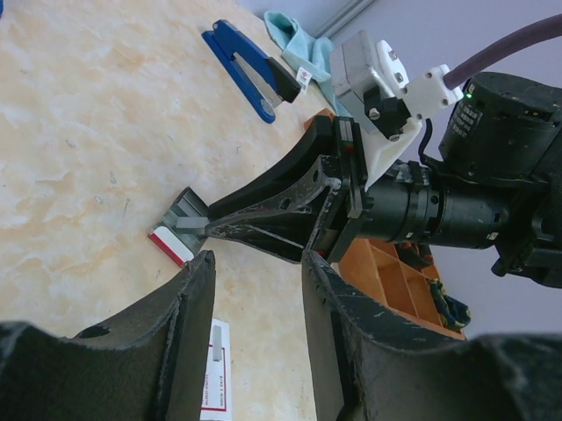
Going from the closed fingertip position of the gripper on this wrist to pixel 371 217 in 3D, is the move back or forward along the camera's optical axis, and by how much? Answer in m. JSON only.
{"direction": "forward", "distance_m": 0.105}

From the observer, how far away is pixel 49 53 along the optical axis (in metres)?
0.290

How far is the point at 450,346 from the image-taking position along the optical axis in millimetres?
43

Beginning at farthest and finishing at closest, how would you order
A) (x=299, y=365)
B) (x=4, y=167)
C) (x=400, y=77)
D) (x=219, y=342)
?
(x=299, y=365) > (x=219, y=342) > (x=4, y=167) > (x=400, y=77)

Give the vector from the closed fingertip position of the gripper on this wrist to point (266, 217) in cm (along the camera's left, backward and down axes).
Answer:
(0.1, -12.5, -1.4)

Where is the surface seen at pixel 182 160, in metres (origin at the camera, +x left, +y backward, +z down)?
(0.095, -0.357, -0.048)

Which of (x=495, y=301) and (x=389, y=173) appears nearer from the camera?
(x=389, y=173)

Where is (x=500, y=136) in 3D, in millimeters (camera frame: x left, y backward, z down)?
(-126, -226, -43)

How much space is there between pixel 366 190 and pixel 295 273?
0.626 feet

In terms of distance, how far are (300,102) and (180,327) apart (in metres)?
0.653

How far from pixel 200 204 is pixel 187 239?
46 mm

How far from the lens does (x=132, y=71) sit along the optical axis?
0.360 metres

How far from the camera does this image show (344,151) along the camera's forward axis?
0.778ft

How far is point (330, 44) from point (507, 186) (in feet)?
2.405

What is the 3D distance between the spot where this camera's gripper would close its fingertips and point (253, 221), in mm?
130

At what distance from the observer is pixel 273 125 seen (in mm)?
554

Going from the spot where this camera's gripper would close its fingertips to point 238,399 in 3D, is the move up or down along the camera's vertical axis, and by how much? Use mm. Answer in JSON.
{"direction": "down", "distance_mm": 121}

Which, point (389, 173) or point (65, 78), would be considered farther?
point (65, 78)

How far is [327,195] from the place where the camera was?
23.2 cm

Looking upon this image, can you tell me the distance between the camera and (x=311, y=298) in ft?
0.393

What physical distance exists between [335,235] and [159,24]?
34.8 cm

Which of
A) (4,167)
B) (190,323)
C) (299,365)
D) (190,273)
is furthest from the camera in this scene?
(299,365)

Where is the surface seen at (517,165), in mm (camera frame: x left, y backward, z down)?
(-142, -235, -27)

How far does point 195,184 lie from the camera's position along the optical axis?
1.163 feet

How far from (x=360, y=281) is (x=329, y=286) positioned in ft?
1.267

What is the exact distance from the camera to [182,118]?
1.271 ft

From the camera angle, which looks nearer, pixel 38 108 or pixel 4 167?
pixel 4 167
